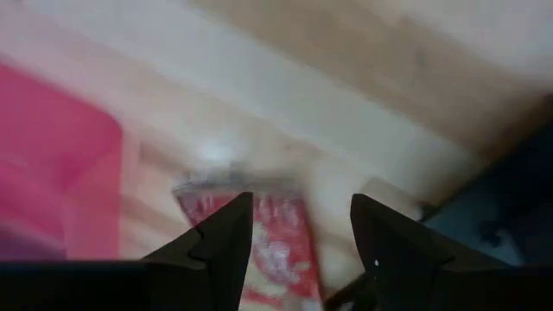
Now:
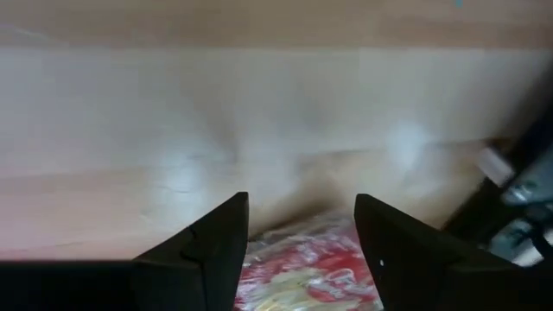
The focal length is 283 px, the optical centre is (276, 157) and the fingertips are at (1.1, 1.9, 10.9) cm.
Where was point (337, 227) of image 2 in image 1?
[291, 197]
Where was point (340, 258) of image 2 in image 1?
[286, 230]
